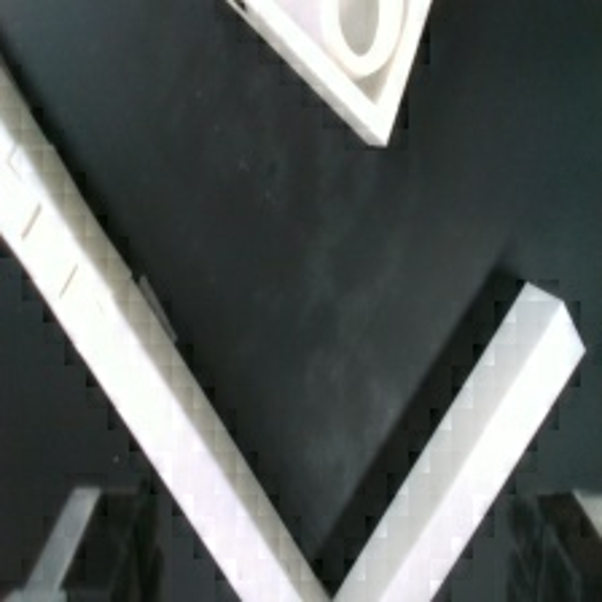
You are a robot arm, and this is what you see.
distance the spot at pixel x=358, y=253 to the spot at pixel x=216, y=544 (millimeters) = 108
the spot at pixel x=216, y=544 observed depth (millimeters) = 203
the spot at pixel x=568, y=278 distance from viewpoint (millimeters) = 237
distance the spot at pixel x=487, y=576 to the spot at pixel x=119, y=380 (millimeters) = 214
